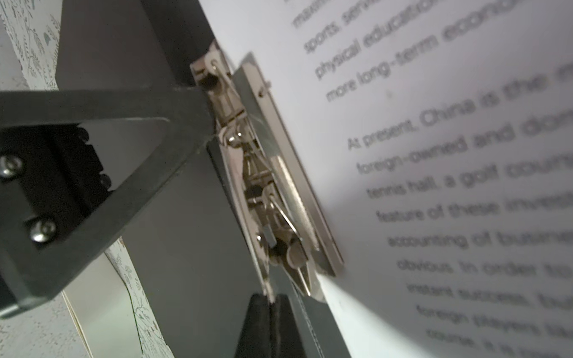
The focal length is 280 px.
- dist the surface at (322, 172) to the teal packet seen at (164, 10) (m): teal packet not found
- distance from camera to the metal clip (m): 0.100
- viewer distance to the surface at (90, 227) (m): 0.087
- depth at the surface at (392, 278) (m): 0.086
